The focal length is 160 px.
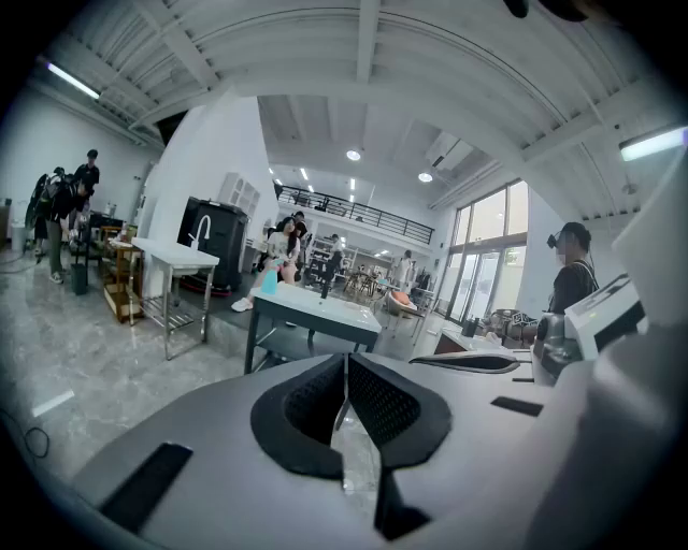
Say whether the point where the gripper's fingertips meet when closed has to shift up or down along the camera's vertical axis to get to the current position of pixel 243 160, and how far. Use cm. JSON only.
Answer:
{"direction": "up", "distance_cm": 240.7}

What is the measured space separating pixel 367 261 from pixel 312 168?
4682 millimetres

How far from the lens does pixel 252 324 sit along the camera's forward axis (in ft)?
2.610

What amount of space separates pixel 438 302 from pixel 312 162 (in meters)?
7.689

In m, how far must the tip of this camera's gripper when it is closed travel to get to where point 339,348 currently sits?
1.154

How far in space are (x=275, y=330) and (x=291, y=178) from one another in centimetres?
805.0

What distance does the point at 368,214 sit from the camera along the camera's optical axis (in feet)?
22.157

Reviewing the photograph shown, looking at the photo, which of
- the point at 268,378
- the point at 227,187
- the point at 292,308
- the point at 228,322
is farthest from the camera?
the point at 227,187

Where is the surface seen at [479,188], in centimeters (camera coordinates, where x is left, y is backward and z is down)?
(-459.6, -420.2, -293.3)

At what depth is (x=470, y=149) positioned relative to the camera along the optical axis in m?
3.289

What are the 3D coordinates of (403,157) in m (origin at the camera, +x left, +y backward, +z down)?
(-2.253, -5.251, -4.507)

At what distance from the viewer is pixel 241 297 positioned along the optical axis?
70.74 inches

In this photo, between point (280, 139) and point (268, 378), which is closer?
point (268, 378)

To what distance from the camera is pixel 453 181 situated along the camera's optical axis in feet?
16.964

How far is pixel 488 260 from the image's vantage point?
377.4 cm

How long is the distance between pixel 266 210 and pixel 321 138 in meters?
4.152

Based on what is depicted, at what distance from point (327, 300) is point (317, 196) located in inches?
277.87

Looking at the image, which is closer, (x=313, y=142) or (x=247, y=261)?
(x=247, y=261)

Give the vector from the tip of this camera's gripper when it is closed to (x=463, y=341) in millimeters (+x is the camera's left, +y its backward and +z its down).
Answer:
(-868, -883, 440)

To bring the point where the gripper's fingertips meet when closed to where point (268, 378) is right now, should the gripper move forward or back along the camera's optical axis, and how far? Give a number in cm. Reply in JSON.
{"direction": "back", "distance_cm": 4.0}

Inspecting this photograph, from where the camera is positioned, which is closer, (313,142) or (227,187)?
(227,187)

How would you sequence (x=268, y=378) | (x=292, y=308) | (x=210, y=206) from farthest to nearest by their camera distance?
(x=210, y=206) → (x=292, y=308) → (x=268, y=378)

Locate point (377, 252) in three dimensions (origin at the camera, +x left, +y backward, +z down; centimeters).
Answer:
(-140.1, -679.7, -91.4)

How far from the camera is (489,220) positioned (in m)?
3.916

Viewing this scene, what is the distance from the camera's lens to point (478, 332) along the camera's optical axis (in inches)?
101.17

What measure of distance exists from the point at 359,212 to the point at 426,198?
307.5cm

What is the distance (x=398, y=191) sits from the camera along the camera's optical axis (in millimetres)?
6562
